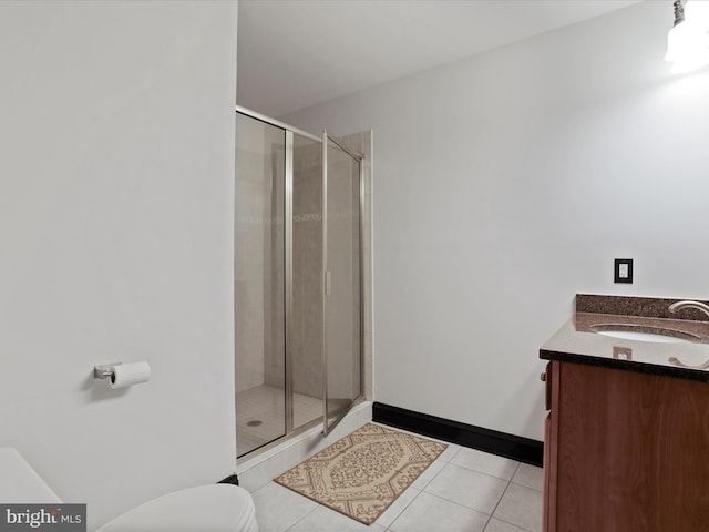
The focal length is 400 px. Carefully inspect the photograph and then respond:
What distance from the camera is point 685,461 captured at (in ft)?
3.52

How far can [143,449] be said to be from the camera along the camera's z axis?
1330 millimetres

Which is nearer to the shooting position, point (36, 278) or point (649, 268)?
point (36, 278)

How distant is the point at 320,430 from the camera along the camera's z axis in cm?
237

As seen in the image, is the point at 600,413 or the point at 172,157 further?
the point at 172,157

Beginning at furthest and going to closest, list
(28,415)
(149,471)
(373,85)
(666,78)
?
(373,85), (666,78), (149,471), (28,415)

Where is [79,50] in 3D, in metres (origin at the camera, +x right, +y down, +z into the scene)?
(-0.83, -0.65, 1.20)

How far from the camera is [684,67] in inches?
68.9

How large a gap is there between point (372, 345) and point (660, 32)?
2.33m

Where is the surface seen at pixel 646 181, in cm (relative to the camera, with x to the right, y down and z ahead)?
(140, -41, 192)

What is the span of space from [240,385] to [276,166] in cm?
123

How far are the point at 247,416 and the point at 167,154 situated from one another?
1.42 metres

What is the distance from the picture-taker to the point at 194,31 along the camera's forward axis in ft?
4.98

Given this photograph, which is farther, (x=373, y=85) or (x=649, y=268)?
(x=373, y=85)

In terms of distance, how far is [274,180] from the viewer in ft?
7.46

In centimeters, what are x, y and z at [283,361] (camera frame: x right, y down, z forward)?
(-42, 56, 234)

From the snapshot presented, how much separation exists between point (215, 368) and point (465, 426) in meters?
1.62

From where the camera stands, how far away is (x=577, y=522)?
47.8 inches

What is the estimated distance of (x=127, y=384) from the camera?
1.21m

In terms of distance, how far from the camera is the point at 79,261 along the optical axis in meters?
1.20

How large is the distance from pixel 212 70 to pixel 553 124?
1740 millimetres

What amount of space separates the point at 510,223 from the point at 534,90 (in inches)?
29.3

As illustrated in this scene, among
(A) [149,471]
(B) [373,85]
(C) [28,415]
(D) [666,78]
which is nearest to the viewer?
(C) [28,415]
